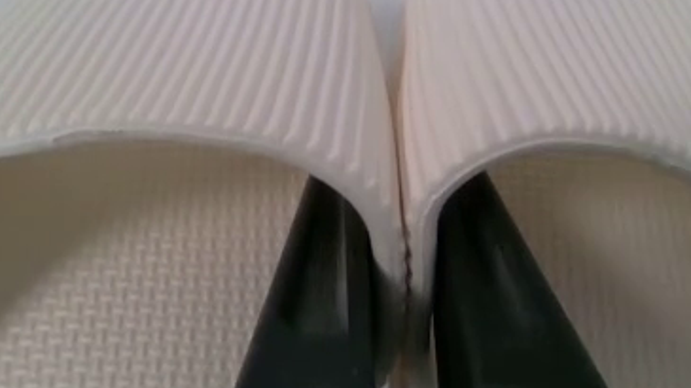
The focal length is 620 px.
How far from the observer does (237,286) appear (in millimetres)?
160

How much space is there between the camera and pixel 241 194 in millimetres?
167

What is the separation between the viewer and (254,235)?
0.17m

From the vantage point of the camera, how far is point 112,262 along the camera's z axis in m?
0.16

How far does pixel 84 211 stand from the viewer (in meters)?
0.16

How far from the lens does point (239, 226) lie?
16.6 centimetres
